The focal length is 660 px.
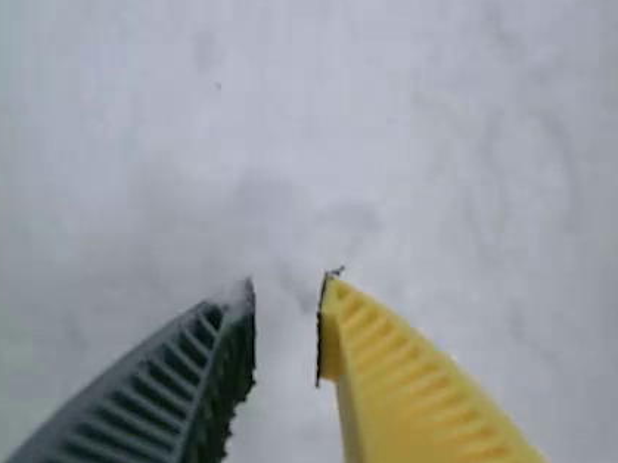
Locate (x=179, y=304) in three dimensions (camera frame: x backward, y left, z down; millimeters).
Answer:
(-154, 30, 17)

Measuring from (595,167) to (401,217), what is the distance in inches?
1.71

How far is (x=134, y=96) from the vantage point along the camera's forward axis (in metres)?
0.16

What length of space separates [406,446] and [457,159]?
0.253 ft

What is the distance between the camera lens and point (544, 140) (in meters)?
0.15

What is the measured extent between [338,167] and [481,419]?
7.2 centimetres

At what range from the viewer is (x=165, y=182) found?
0.512ft

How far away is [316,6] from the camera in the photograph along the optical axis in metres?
0.16

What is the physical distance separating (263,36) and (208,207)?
43 mm

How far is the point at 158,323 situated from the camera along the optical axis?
0.15 metres

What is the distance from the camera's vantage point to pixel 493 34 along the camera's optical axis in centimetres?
15.2

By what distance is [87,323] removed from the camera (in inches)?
6.12

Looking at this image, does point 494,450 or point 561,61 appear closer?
point 494,450

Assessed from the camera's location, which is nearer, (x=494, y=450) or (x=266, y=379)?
(x=494, y=450)

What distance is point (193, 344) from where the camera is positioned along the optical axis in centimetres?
11.1

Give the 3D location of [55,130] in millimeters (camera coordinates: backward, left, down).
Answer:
(-159, 62, -25)

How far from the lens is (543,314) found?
0.15 meters

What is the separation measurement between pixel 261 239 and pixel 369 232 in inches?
0.97

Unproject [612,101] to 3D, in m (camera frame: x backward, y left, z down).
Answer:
(-0.149, -0.068, -0.029)

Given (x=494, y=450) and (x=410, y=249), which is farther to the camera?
(x=410, y=249)

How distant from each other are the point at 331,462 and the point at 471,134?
0.08m
